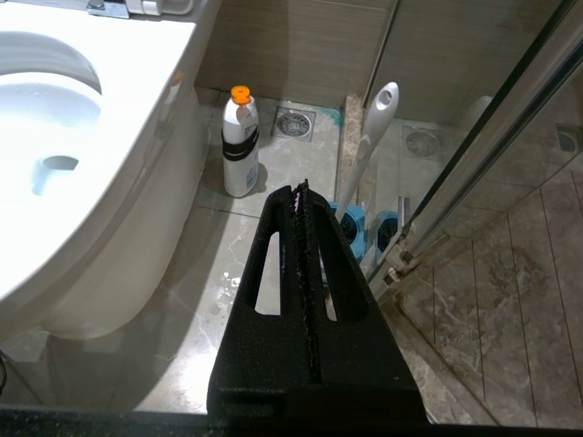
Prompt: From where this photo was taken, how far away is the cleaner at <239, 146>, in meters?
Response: roughly 0.702 m

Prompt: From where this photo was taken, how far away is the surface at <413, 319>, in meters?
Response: roughly 0.736 m

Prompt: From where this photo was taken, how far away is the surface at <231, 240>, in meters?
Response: roughly 0.793 m

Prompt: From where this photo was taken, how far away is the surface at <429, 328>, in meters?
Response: roughly 0.729 m

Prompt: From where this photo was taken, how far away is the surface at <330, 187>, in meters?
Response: roughly 0.894 m

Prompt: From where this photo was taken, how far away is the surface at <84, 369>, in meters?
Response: roughly 0.645 m

